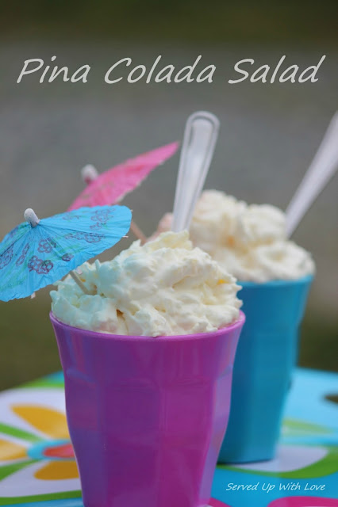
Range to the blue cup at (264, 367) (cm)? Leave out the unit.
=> 51.8
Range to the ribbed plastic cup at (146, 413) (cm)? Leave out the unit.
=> 42.6
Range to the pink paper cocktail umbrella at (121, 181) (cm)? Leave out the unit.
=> 49.7
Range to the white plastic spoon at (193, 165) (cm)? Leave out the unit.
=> 49.1
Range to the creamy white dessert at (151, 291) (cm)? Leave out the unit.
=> 42.7
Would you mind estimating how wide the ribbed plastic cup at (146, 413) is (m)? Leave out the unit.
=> 0.068
